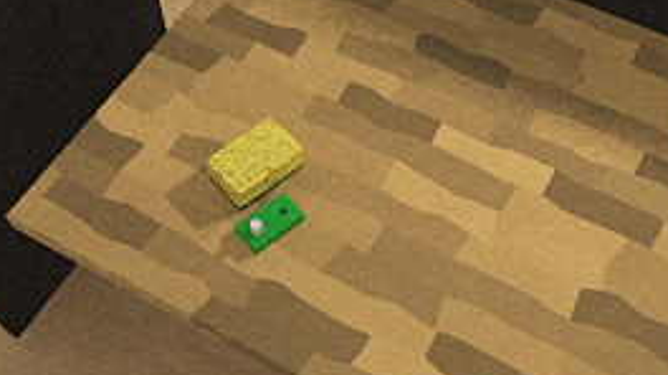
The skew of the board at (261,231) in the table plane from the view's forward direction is 48°.
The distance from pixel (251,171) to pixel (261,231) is 6 centimetres.
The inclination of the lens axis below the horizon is 59°.
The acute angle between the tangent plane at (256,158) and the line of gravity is 89°.
